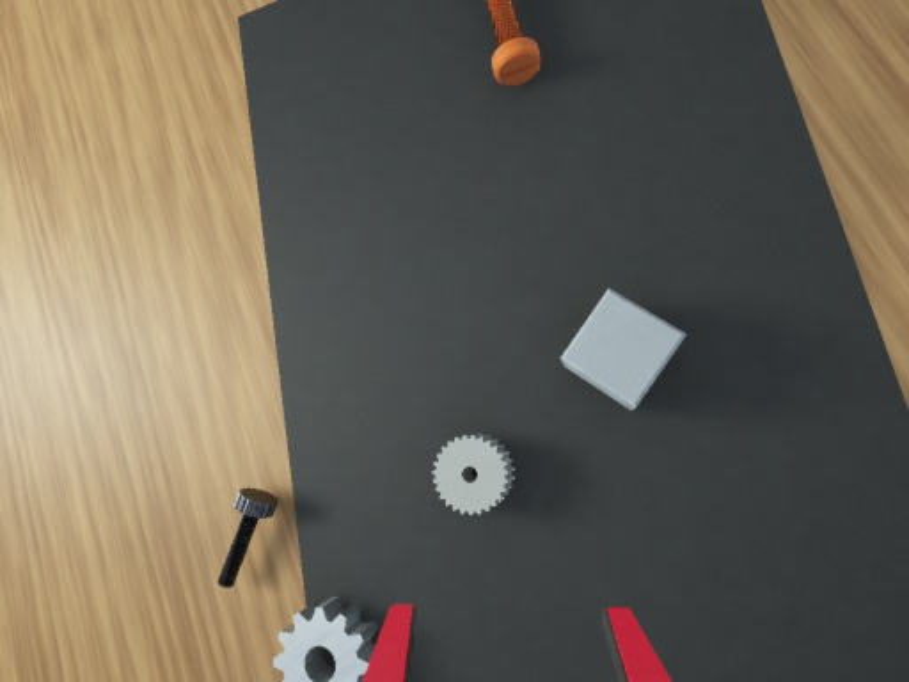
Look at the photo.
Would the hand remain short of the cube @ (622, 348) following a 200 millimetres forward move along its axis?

no

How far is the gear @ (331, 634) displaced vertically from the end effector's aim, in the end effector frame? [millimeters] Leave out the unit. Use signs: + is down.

99

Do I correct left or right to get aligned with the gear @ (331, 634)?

left

